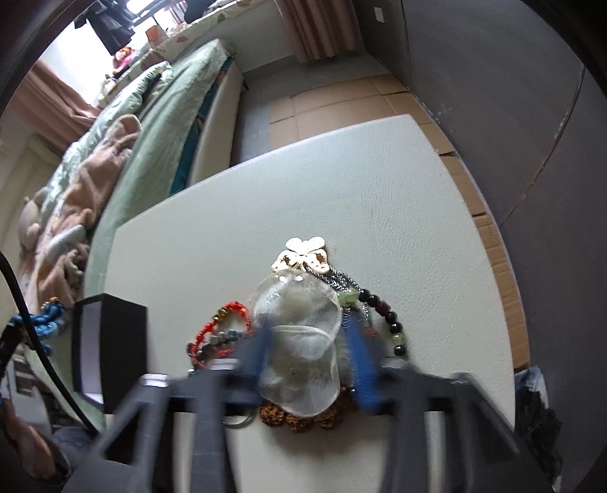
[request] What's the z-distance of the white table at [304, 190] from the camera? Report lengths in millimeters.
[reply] 190 mm.
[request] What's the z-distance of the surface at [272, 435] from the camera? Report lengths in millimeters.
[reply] 129 mm.
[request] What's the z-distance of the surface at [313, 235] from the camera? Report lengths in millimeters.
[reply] 173 mm.
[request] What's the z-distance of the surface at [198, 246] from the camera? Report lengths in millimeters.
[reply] 208 mm.
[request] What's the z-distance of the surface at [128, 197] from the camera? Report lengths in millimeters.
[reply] 335 mm.
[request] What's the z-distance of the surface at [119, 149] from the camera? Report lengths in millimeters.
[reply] 380 mm.
